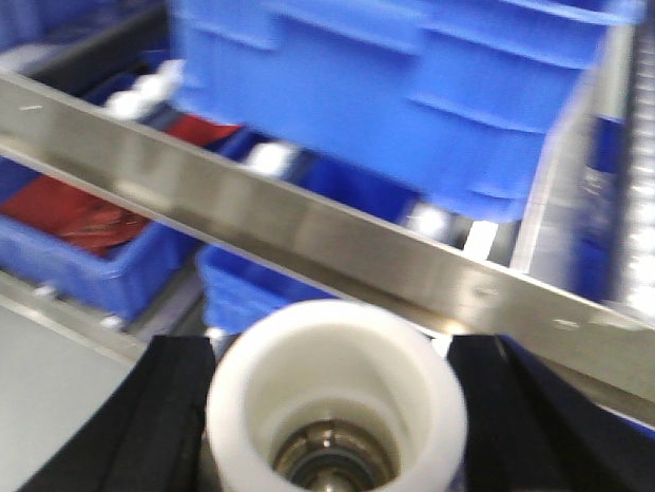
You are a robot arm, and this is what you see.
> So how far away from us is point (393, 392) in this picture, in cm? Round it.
That's 10 cm.
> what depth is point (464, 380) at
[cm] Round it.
It's roughly 10 cm from the lens.
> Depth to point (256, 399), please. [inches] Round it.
Maybe 4 in.
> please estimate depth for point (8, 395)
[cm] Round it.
Somewhere near 115 cm.
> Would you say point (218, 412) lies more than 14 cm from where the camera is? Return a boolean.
False
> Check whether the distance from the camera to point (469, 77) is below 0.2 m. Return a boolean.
False
